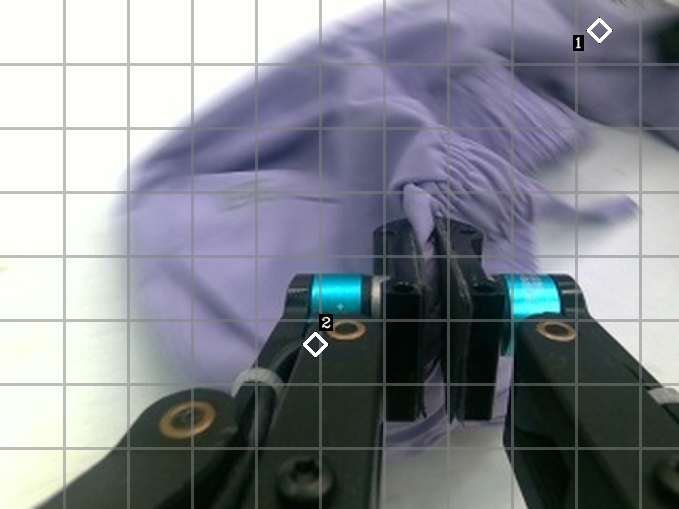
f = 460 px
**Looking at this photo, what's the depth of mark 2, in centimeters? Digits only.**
7.2

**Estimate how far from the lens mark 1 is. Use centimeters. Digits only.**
23.9

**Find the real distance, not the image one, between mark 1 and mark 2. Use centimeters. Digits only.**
26.1

